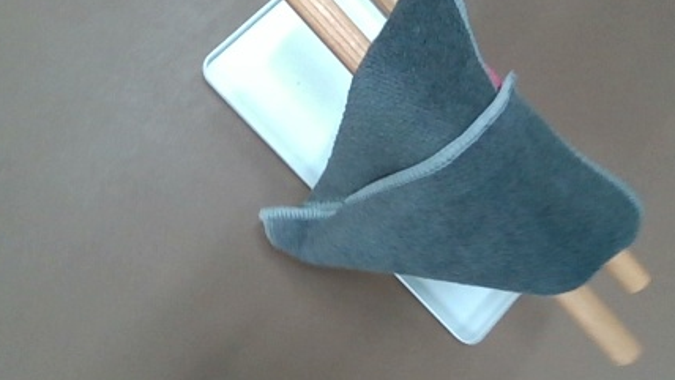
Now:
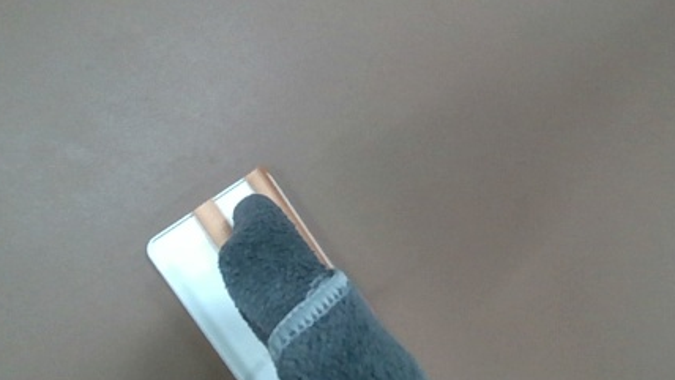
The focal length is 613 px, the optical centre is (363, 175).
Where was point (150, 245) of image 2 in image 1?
[207, 65]
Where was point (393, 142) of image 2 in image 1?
out of view
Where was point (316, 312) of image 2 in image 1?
moved
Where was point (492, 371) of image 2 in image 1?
[641, 182]
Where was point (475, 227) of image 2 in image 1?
[598, 10]
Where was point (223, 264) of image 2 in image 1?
moved
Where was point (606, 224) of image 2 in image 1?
out of view
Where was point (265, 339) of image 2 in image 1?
moved
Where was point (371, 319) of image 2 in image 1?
moved
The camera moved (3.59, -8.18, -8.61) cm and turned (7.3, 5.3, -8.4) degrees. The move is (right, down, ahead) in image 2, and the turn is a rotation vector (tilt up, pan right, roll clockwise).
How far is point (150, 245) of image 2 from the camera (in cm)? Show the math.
Match in image 1: (207, 65)
Lens distortion: small
With the camera's turn undone = (207, 65) rotated by (-7.3, -5.3, 8.4) degrees = (161, 116)
Disparity in y = 116 - 245 = -129 px
Pixels from centre = 116 - 175 = -59 px
Depth = (focal length * move down - pixels from centre * move ahead) / disparity = (613 * (-8.18) - (-59) * (-8.61)) / (-129) = (-5014.34 - 507.99) / (-129) = -5522.33 / (-129) = 42.8 cm
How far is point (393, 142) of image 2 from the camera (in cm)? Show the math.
Match in image 1: out of view, so can't triangulate
Depth by eye: about 51.1 cm
